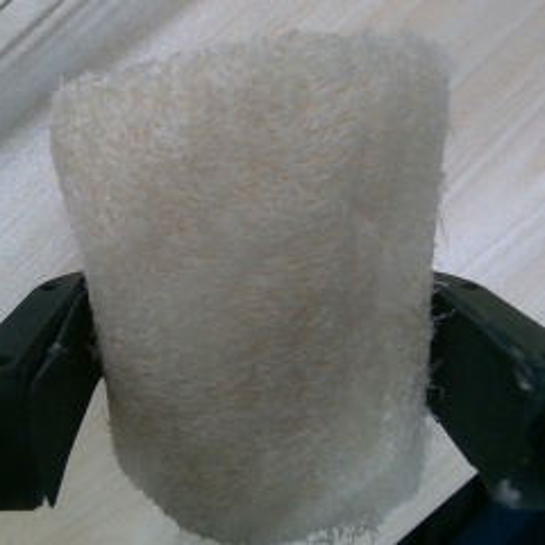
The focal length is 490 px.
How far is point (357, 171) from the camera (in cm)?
6.2
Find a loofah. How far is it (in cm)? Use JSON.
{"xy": [248, 153], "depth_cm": 6.0}
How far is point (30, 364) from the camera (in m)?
0.069
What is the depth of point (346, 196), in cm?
6.3
